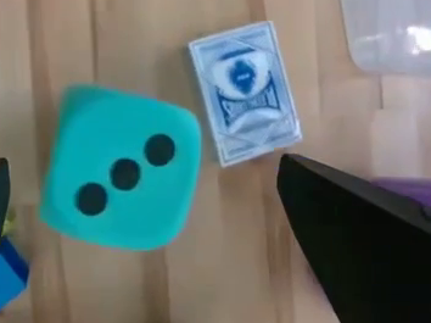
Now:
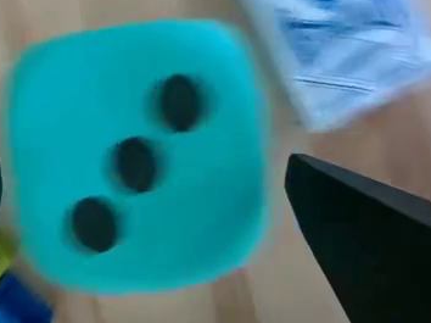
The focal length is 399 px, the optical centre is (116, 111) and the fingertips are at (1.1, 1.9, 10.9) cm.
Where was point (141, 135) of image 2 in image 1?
[133, 159]
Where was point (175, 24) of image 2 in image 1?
[168, 106]
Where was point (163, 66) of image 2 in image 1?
[156, 127]
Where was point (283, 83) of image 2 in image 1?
[212, 133]
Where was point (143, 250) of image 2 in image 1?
[114, 221]
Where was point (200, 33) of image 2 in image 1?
[181, 114]
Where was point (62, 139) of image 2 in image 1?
[88, 150]
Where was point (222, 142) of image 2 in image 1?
[177, 169]
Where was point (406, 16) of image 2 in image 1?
[285, 104]
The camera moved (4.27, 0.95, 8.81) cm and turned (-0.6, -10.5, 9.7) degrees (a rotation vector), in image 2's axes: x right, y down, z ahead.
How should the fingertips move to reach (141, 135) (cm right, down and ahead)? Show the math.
Match in image 1: (133, 159)
Lens distortion: small
Without the rotation = (133, 159) rotated by (0.6, 10.5, -9.7) degrees = (215, 146)
Disparity in x = 215 − 141 = 74 px
Pixels from centre = 215 − 116 = 99 px
Depth = (focal length × move right − pixels from centre × move ahead) / disparity = (399 × 4.27 − 99 × 8.81) / 74 = (1703.73 − 872.19) / 74 = 831.54 / 74 = 11.2 cm
Right of the camera = (x − centre x) × depth / focal length = (141 − 116) × 11.2 / 399 = 0.7 cm
Down from the camera = (y − centre y) × depth / focal length = (135 − 111) × 11.2 / 399 = 0.7 cm
Offset = (right, down, depth) − fingertips = (0.7, 0.7, 11.2) − (1.1, 1.9, 10.9) = (-0.4, -1.2, 0.3) cm
Would closing now pinch that exact spot? maybe
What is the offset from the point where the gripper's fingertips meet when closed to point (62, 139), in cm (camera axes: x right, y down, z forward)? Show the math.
Match in image 1: (88, 150)
Lens distortion: small
Without the rotation = (88, 150) rotated by (0.6, 10.5, -9.7) degrees = (168, 144)
Disparity in x = 168 − 62 = 106 px
Pixels from centre = 168 − 116 = 52 px
Depth = (focal length × move right − pixels from centre × move ahead) / disparity = (399 × 4.27 − 52 × 8.81) / 106 = (1703.73 − 458.12) / 106 = 1245.61 / 106 = 11.8 cm
Right of the camera = (x − centre x) × depth / focal length = (62 − 116) × 11.8 / 399 = -1.6 cm
Down from the camera = (y − centre y) × depth / focal length = (139 − 111) × 11.8 / 399 = 0.8 cm
Offset = (right, down, depth) − fingertips = (-1.6, 0.8, 11.8) − (1.1, 1.9, 10.9) = (-2.7, -1.1, 0.9) cm
Would closing now pinch that exact spot? maybe
